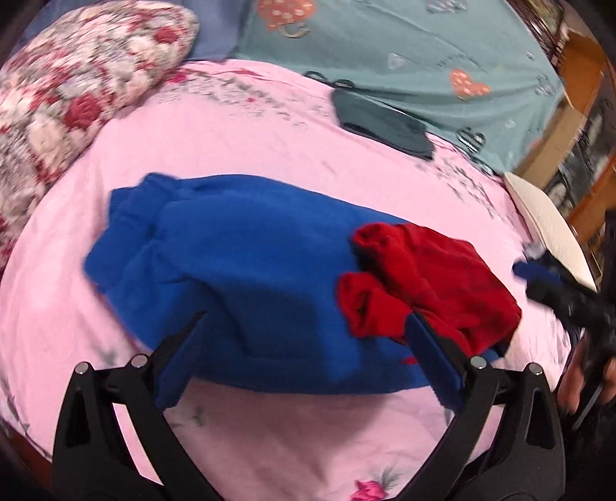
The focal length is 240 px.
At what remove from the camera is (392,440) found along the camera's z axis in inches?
4.66

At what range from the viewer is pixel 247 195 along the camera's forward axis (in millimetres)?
168

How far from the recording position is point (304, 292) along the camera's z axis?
0.153m

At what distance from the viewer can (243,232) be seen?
15.4 centimetres

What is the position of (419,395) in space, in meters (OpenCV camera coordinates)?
(0.091, 0.122, 0.149)

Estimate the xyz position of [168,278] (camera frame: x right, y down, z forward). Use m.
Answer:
(-0.086, 0.020, 0.127)

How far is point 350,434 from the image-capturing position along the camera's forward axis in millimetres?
119

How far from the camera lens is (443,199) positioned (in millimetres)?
398

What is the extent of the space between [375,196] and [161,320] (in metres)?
0.291

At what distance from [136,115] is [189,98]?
107 millimetres

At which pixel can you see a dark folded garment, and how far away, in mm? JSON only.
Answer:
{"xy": [381, 120], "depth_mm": 473}

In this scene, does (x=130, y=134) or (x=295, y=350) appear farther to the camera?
(x=130, y=134)

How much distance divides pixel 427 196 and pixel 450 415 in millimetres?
346

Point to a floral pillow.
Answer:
[77,77]

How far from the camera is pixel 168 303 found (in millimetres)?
121

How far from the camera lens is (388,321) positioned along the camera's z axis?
0.493ft

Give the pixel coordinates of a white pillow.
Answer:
(547, 216)

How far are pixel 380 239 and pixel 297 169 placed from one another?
0.521 ft

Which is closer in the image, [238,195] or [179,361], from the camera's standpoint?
[179,361]

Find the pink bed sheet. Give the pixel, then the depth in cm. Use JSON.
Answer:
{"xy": [239, 127], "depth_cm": 31.5}

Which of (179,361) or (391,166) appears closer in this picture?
(179,361)
